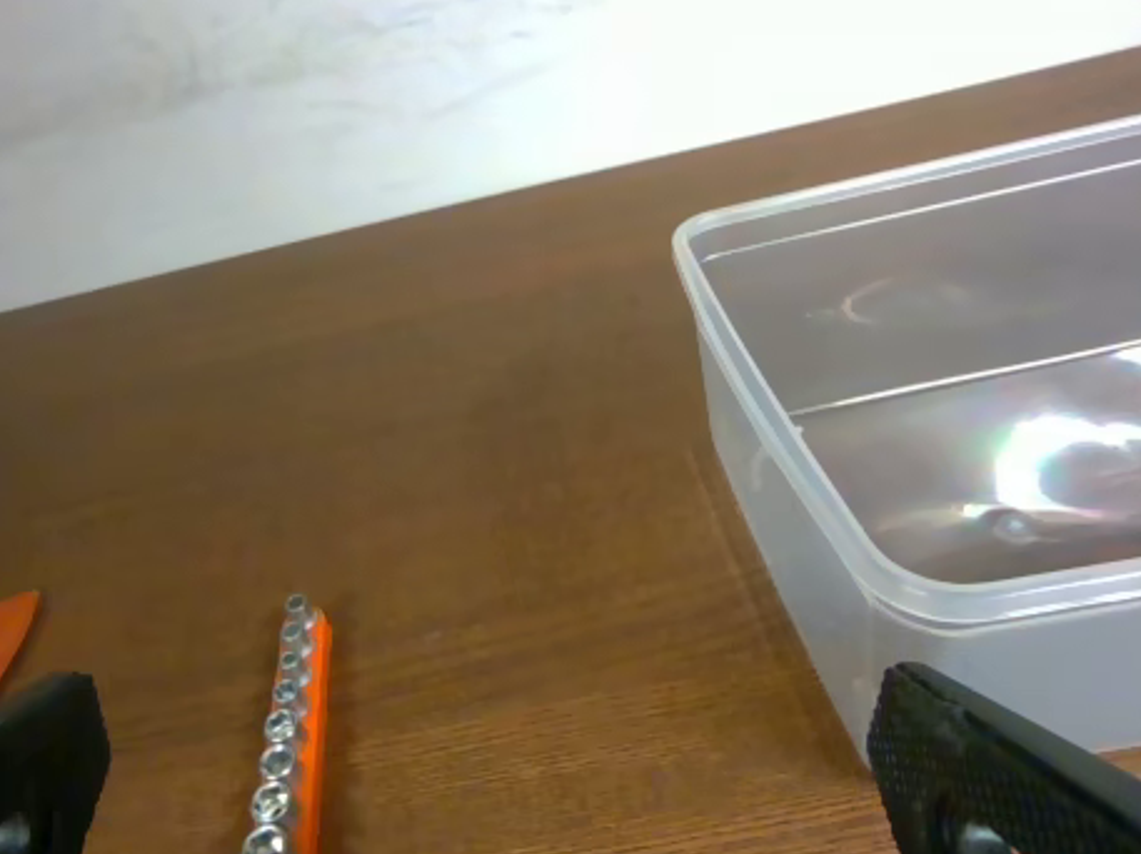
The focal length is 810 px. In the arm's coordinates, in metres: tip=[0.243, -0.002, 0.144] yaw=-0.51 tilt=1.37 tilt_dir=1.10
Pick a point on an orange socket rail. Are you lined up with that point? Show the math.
Orange socket rail: pixel (293, 737)
Spot straight below the gripper: below the picture
Gap right in the picture ≈ -0.097 m
Gap up in the picture ≈ 0.094 m
Picture right, in the arm's axes = (cos(yaw), sin(yaw)) = (cos(-0.51), sin(-0.51)) = (0.873, -0.488)
Picture up, in the arm's axes = (-sin(yaw), cos(yaw)) = (0.488, 0.873)
Move = gap right × picture right + gap up × picture up = -0.097 × (0.873, -0.488) + 0.094 × (0.488, 0.873) = (-0.039, 0.129) m
Target = tip + move = (0.243, -0.002) + (-0.039, 0.129) = (0.204, 0.127) m
Length of the move = √((-0.039)² + 0.129²) = 0.135 m
Lined up (within 0.02 m)? 0.135 ≥ 0.02, so no
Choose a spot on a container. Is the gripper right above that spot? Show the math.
Container: pixel (945, 595)
Spot straight below the gripper: below the picture
Gap right in the picture ≈ 0.082 m
Gap up in the picture ≈ 0.055 m
Picture right, in the arm's axes = (cos(yaw), sin(yaw)) = (cos(-0.51), sin(-0.51)) = (0.873, -0.488)
Picture up, in the arm's axes = (-sin(yaw), cos(yaw)) = (0.488, 0.873)
Move = gap right × picture right + gap up × picture up = 0.082 × (0.873, -0.488) + 0.055 × (0.488, 0.873) = (0.098, 0.008) m
Target = tip + move = (0.243, -0.002) + (0.098, 0.008) = (0.341, 0.006) m
Length of the move = √(0.098² + 0.008²) = 0.098 m
Lined up (within 0.02 m)? 0.098 ≥ 0.02, so no
